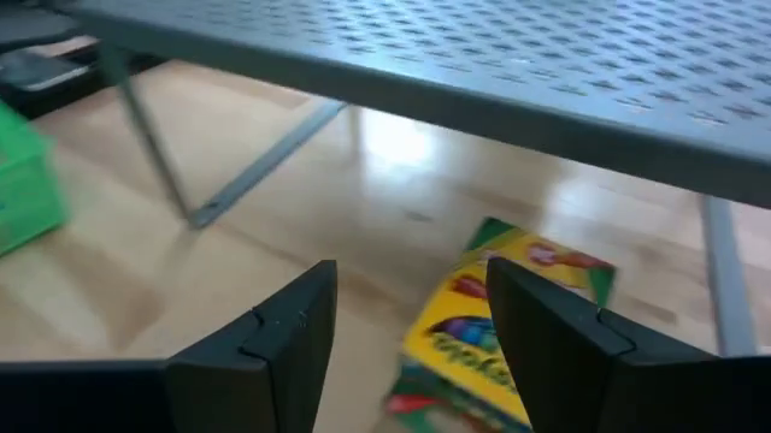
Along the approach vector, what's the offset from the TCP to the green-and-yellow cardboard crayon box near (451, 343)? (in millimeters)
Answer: 44 millimeters
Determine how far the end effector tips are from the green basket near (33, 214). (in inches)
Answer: 10.3 inches
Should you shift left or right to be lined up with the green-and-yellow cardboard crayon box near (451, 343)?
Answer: right
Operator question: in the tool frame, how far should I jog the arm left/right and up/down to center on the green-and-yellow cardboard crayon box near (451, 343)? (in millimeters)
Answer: 19 millimeters to the right, 55 millimeters down
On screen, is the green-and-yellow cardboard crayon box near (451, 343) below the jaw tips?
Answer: yes
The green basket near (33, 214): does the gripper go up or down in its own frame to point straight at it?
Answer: down
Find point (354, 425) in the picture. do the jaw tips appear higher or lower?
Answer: higher
